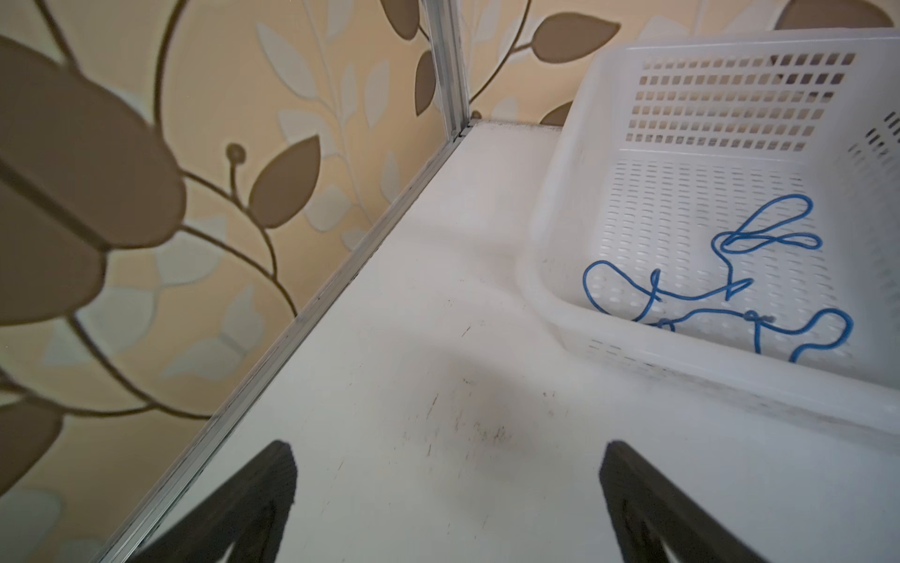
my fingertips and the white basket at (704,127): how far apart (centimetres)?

44.8

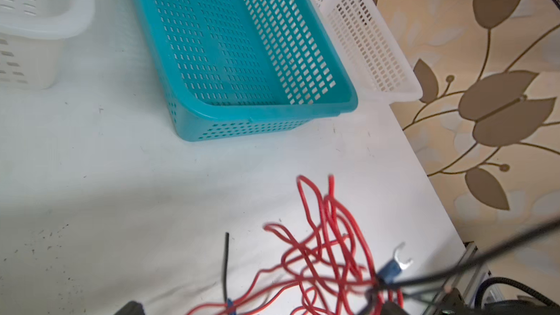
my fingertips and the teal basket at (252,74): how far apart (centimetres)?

36.7

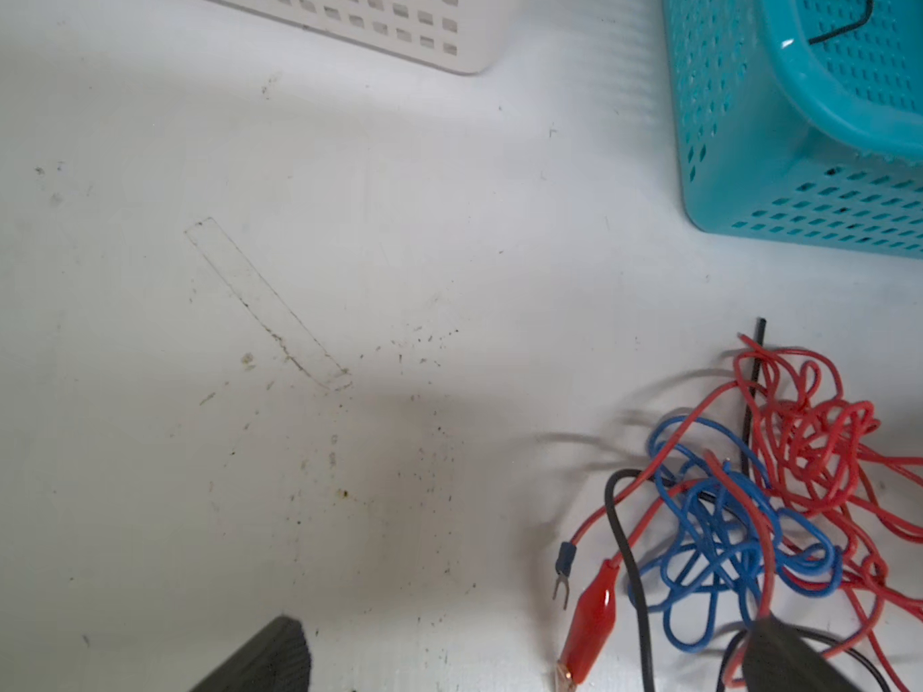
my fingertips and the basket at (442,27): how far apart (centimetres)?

22.6

